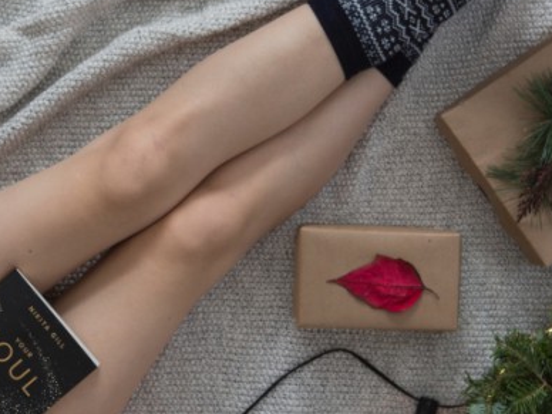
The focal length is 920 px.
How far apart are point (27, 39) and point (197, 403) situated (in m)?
0.52

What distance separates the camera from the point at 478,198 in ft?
3.99

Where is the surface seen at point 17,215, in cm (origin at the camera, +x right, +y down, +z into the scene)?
(-29, 1, 101)

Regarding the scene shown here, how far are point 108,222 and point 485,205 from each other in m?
0.50

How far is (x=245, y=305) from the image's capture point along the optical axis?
1.22 meters

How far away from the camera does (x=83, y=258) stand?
41.8 inches

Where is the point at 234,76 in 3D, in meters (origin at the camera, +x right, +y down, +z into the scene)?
(-0.05, -0.15, 1.05)

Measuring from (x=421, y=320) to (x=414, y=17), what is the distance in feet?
1.22

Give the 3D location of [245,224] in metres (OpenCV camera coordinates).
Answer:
(-0.04, 0.02, 1.09)

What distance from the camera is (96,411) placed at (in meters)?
1.03

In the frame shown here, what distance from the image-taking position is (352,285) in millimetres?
1133

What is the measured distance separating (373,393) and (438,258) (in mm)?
210

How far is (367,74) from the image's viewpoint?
1.14 metres

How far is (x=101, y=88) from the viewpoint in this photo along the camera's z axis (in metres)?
1.19

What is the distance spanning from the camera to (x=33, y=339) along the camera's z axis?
39.2 inches

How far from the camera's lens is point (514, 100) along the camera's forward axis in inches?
43.8

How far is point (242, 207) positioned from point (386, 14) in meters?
0.29

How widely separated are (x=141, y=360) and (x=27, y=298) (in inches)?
5.8
